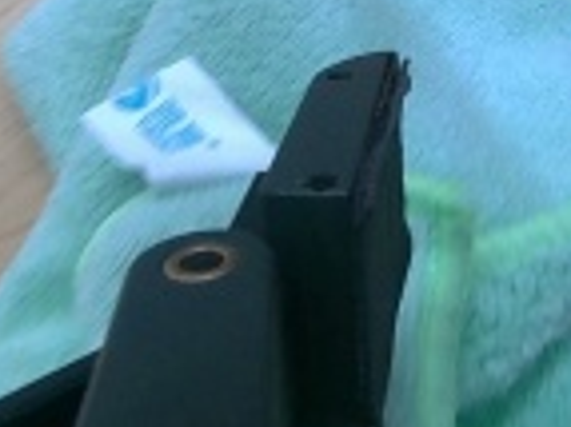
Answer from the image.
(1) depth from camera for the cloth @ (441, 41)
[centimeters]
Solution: 19.6 centimetres
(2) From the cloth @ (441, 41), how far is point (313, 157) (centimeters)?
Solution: 11.9 centimetres
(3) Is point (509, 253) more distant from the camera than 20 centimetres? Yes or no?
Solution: no
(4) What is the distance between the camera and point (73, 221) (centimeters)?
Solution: 18.5 centimetres
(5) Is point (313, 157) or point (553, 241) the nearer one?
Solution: point (313, 157)
